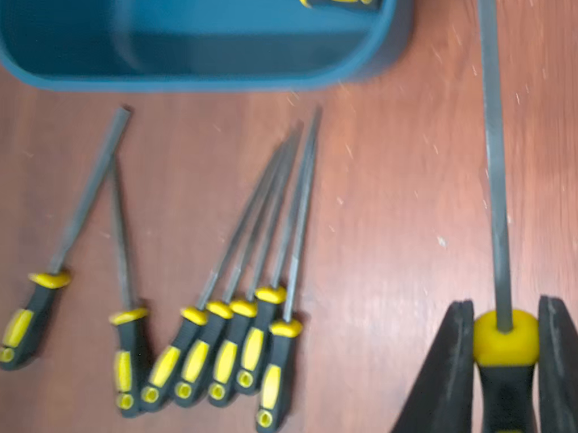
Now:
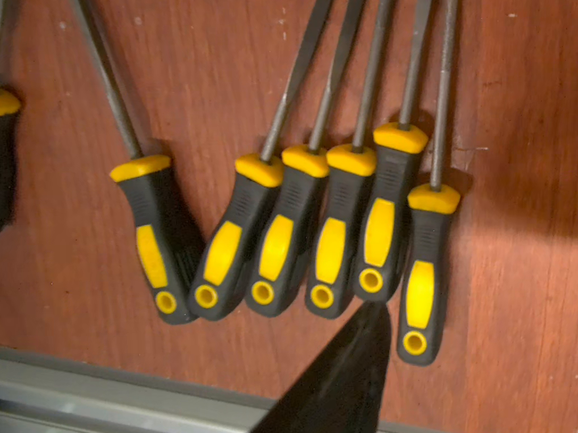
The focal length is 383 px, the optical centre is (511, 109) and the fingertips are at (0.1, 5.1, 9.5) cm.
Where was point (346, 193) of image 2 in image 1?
[239, 327]
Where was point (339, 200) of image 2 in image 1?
[235, 331]
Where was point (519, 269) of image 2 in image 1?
[334, 372]
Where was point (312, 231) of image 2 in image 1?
[218, 350]
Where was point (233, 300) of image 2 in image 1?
[166, 397]
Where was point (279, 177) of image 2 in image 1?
[206, 319]
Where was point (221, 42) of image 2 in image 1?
[189, 243]
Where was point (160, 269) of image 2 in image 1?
[126, 379]
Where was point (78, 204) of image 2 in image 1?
[84, 340]
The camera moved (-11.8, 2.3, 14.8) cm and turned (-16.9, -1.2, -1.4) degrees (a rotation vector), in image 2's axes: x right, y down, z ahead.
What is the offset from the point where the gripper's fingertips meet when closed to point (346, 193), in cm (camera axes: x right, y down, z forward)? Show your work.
Same point in image 1: (239, 327)
Lens distortion: small, but non-square pixels can throw off triangulation
Depth ≈ 13.3 cm
Right of the camera ≈ -5.8 cm
Down from the camera ≈ 2.7 cm
From the fingertips = (right, down, depth) - fingertips = (-5.8, 2.7, 13.3) - (0.1, 5.1, 9.5) = (-5.9, -2.4, 3.8) cm
Would closing now pinch that exact spot? no
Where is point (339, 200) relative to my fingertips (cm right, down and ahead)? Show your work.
Same point in image 1: (235, 331)
Lens distortion: small, but non-square pixels can throw off triangulation
Depth ≈ 13.4 cm
Right of the camera ≈ -6.0 cm
Down from the camera ≈ 3.0 cm
From the fingertips = (right, down, depth) - fingertips = (-6.0, 3.0, 13.4) - (0.1, 5.1, 9.5) = (-6.1, -2.1, 3.9) cm
Would closing now pinch that exact spot? no
